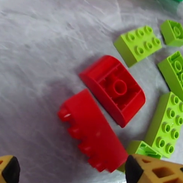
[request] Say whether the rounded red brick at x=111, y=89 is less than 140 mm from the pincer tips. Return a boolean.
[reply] True
